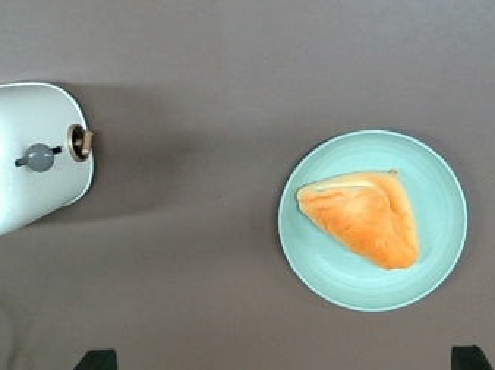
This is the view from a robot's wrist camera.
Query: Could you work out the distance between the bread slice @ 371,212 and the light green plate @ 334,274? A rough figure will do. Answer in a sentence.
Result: The bread slice @ 371,212 and the light green plate @ 334,274 are 0.09 m apart.
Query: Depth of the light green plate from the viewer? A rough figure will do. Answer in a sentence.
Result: The camera sees the light green plate at a depth of 0.62 m.
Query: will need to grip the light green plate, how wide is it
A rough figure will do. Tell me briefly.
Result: The light green plate has a width of 0.20 m.
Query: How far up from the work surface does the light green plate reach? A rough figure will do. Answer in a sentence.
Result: As it sits, the light green plate is 0.02 m tall.
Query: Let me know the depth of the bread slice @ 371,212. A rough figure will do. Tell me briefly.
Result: The scene depth at the bread slice @ 371,212 is 0.58 m.
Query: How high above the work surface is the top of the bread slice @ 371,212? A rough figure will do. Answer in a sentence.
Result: Measured up from the work surface, the highest point of the bread slice @ 371,212 is at 0.04 m.
